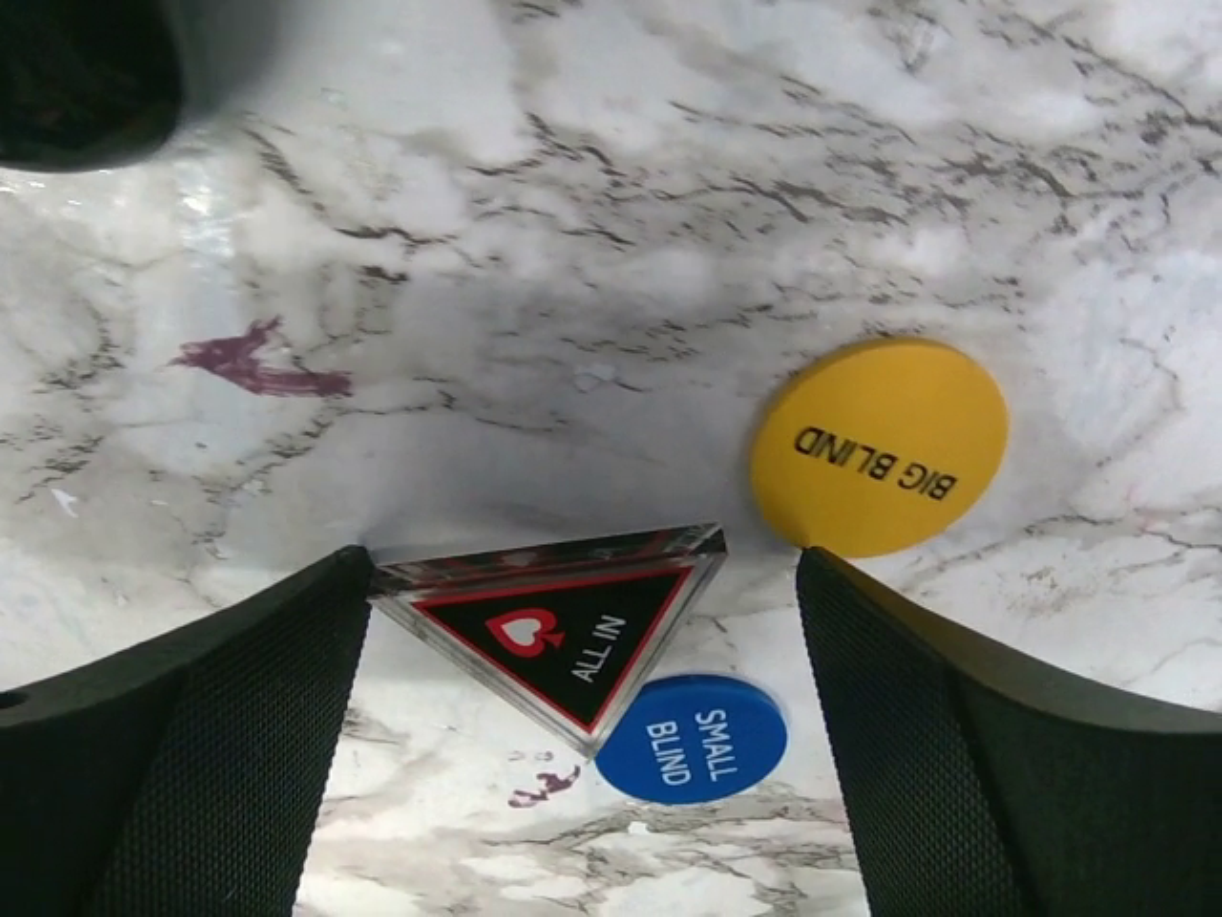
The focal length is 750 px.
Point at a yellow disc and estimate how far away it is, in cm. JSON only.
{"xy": [881, 444], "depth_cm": 13.8}
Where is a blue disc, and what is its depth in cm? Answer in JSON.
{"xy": [697, 736], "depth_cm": 18.6}
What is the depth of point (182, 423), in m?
0.131
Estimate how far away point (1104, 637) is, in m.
0.177
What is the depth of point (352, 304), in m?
0.120
